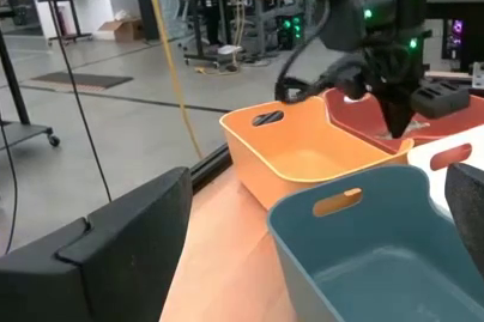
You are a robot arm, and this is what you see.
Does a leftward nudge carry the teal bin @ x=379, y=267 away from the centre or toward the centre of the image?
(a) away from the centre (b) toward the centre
(b)

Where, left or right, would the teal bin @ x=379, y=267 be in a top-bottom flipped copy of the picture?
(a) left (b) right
(b)

